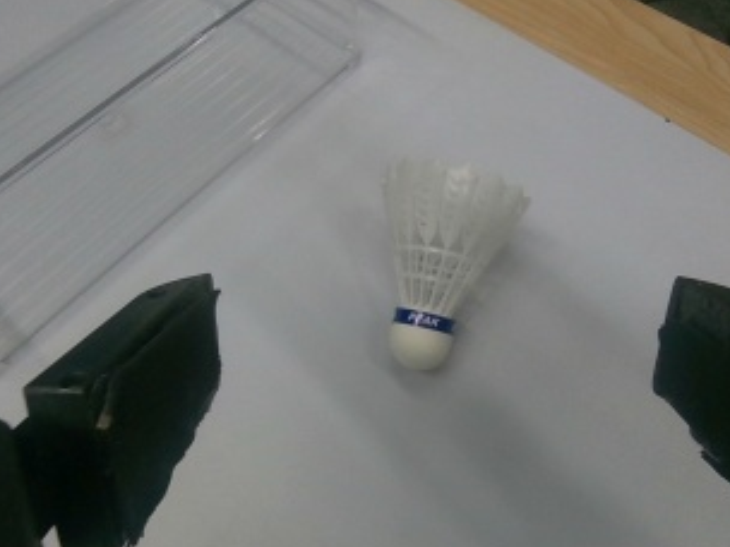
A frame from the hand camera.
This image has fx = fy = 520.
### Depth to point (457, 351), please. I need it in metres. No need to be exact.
about 0.22 metres

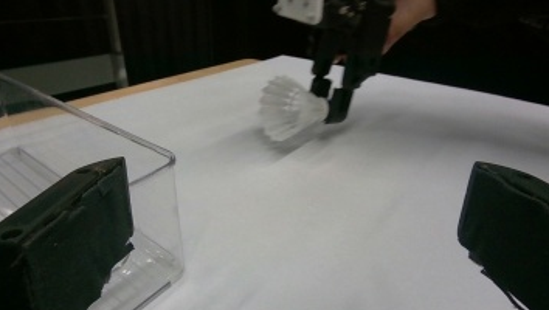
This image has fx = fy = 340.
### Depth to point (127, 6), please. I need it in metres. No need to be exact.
about 1.97 metres

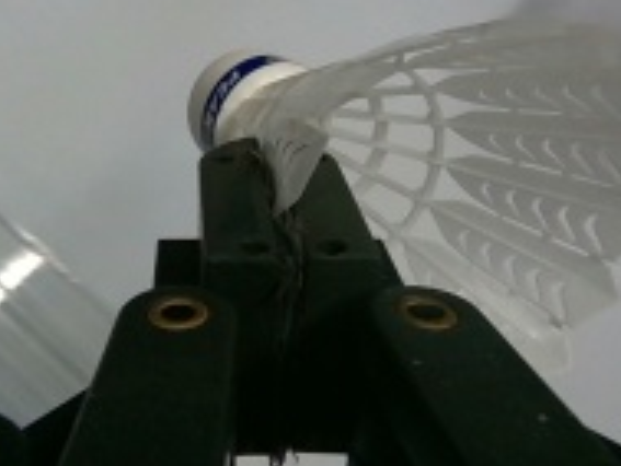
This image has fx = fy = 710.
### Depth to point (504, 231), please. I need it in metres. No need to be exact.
about 0.15 metres

